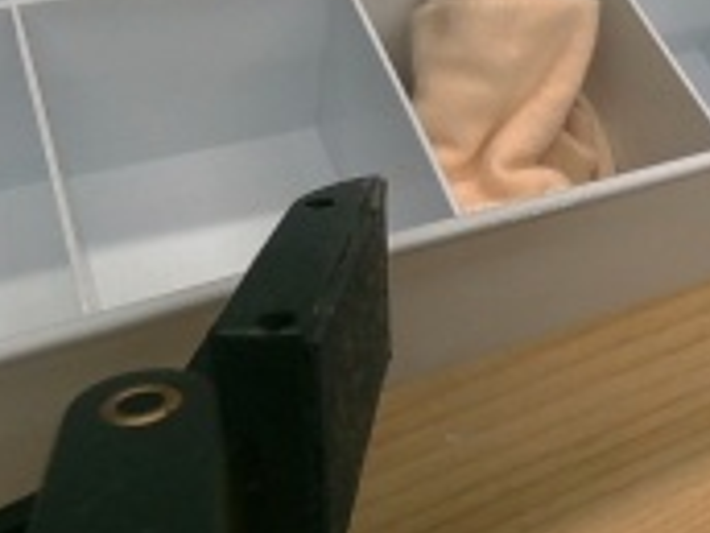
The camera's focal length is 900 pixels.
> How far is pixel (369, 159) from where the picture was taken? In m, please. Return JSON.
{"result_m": 0.196}
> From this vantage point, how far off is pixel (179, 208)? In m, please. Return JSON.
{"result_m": 0.215}
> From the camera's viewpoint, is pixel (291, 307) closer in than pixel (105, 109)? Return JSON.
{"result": true}
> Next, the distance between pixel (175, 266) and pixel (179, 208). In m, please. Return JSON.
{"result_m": 0.015}
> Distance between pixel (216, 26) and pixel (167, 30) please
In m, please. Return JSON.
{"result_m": 0.010}
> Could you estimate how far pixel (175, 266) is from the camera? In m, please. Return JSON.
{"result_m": 0.208}
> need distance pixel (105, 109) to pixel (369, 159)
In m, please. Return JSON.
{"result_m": 0.057}
